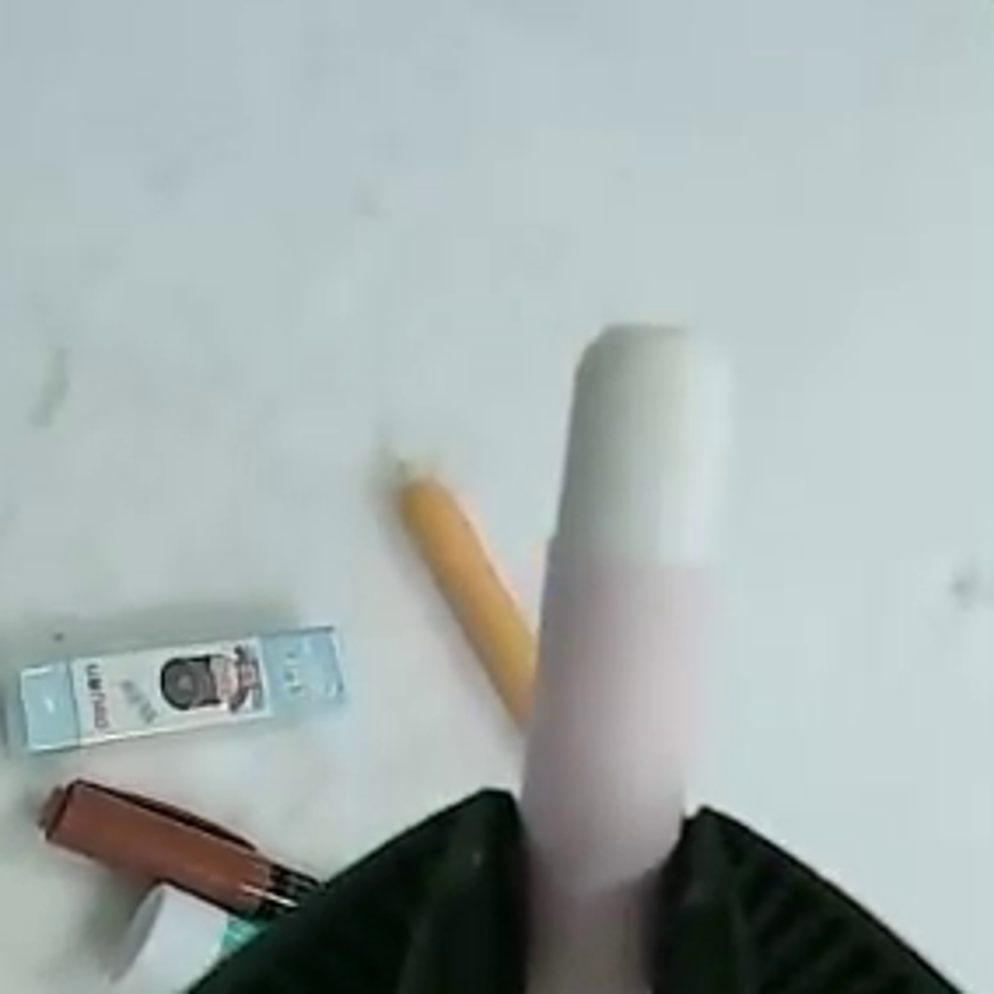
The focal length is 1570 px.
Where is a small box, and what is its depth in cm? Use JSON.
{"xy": [274, 673], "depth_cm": 31.6}
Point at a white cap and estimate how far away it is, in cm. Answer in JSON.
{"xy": [183, 936], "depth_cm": 28.8}
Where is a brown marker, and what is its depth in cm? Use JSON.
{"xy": [141, 838], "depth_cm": 28.5}
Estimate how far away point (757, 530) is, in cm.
38.9
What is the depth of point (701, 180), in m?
0.40
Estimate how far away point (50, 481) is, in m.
0.30
